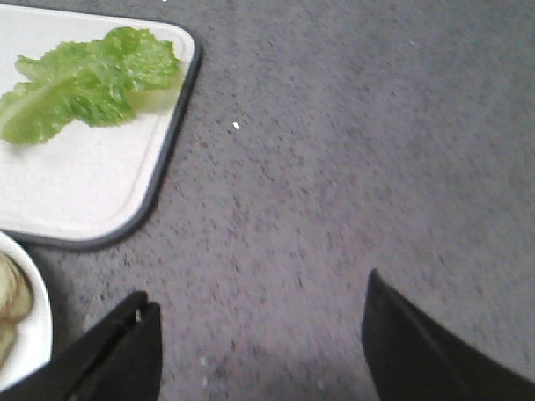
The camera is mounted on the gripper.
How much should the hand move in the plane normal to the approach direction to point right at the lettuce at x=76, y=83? 143 millimetres left, 36 millimetres up
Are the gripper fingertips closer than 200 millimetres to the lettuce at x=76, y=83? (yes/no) no
